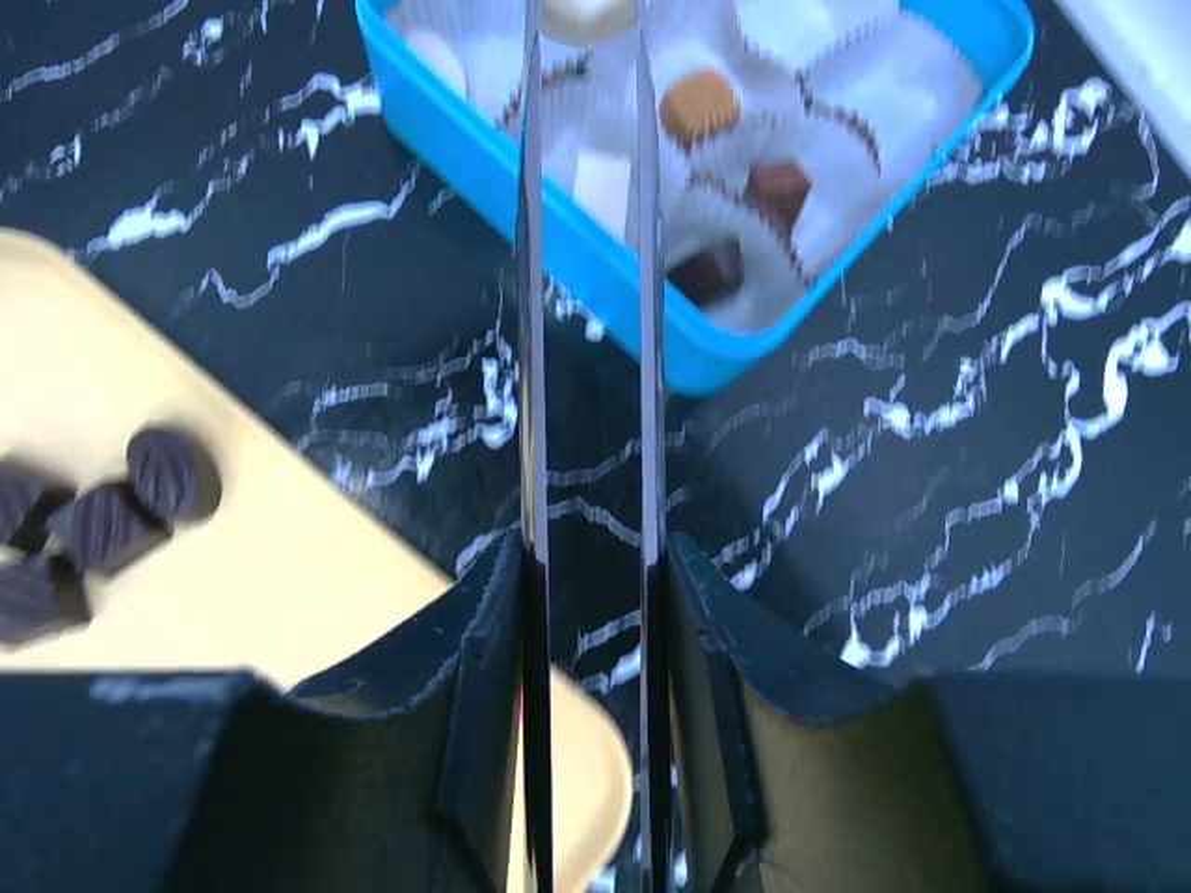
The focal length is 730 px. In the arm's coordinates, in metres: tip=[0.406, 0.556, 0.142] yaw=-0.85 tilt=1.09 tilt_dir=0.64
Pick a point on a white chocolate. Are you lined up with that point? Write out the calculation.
White chocolate: pixel (602, 172)
Spot straight below the gripper: (549, 579)
Error right in the picture ~ 0.016 m
Error up in the picture ~ 0.151 m
Picture right, in the arm's axes = (cos(yaw), sin(yaw)) = (cos(-0.85), sin(-0.85)) = (0.660, -0.751)
Picture up, in the arm's axes = (-sin(yaw), cos(yaw)) = (0.751, 0.660)
Move = error right * picture right + error up * picture up = 0.016 * (0.660, -0.751) + 0.151 * (0.751, 0.660) = (0.124, 0.088) m
Goal = tip + move = (0.406, 0.556) + (0.124, 0.088) = (0.530, 0.644) m
Length of the move = sqrt(0.124**2 + 0.088**2) = 0.152 m
Lined up (within 0.02 m)? 0.152 >= 0.02, so no
